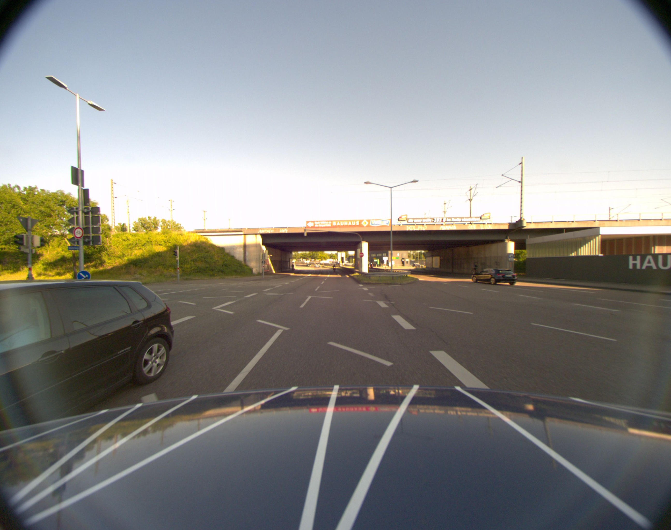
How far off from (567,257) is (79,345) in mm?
34386

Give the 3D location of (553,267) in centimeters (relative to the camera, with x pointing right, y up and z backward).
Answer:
(2393, 6, -2600)

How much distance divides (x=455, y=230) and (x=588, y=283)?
609 inches

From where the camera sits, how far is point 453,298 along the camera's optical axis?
11.9 m

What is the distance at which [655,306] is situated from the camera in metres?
10.3

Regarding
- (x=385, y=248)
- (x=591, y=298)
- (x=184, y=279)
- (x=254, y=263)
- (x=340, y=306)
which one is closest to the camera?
(x=340, y=306)

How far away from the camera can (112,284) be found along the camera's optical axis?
2034 centimetres

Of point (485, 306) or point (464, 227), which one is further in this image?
point (464, 227)

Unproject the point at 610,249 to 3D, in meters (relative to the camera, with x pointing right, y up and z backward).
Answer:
(30.14, 1.98, -25.99)

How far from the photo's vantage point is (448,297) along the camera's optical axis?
12182 millimetres

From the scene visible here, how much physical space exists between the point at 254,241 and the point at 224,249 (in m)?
4.94

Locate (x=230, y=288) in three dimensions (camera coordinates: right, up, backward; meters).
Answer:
(-7.78, -1.55, -17.24)

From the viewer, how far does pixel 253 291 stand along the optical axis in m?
15.5

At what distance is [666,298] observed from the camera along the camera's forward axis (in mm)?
12911

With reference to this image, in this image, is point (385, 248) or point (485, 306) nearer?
point (485, 306)

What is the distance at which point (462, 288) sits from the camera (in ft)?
56.1

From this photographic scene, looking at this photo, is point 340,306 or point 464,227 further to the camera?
point 464,227

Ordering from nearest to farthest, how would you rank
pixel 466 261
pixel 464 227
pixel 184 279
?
1. pixel 184 279
2. pixel 464 227
3. pixel 466 261

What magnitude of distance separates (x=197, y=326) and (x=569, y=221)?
4298cm

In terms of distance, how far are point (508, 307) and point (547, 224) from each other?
98.4ft

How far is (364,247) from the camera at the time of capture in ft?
113

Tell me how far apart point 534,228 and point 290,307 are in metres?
35.4

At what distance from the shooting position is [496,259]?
34177mm
